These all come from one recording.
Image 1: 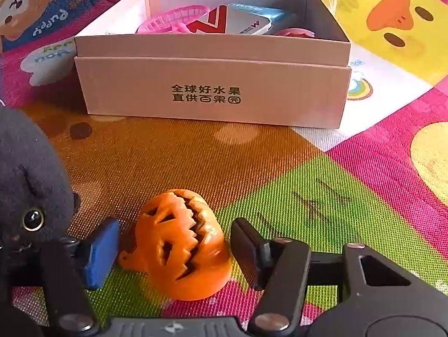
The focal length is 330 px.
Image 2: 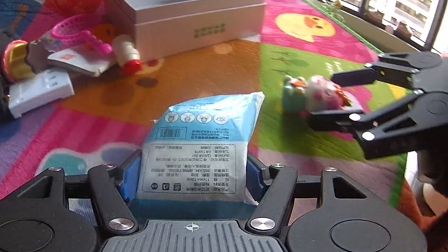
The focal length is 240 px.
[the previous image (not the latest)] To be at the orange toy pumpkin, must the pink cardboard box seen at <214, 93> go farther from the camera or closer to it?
closer
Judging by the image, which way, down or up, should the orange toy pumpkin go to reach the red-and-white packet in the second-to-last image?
up
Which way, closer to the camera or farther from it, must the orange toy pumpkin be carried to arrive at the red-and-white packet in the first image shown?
farther
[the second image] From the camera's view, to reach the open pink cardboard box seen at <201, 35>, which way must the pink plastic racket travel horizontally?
right
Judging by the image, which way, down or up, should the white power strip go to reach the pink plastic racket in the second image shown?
up
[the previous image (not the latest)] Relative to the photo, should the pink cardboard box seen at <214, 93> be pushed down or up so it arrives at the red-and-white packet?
up
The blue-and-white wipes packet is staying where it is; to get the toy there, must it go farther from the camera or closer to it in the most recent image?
closer
